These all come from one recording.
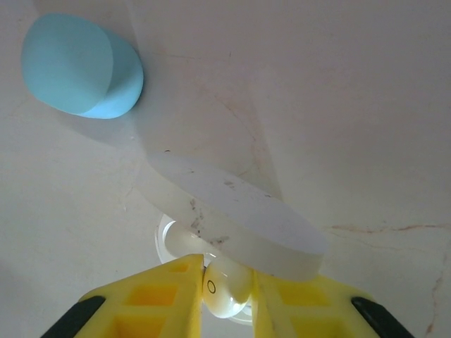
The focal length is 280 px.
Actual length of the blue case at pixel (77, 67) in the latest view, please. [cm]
6.0
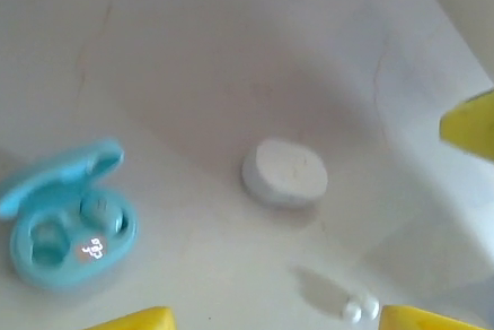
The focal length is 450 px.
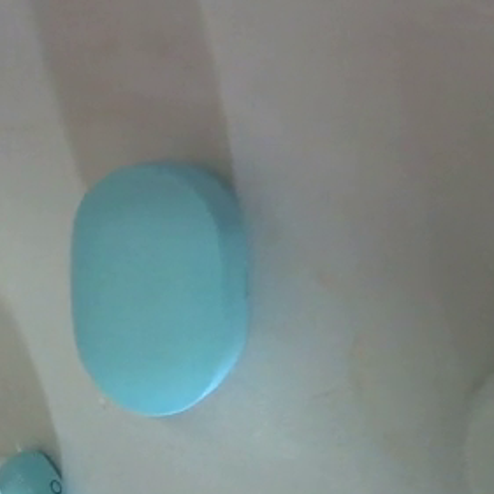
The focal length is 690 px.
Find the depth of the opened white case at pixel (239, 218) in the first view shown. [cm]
6.3
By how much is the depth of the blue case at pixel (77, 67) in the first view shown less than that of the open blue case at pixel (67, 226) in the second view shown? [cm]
9.4
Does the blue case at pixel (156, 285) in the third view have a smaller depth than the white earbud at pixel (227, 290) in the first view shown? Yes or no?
No.
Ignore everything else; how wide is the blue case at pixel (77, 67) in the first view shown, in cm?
4.0
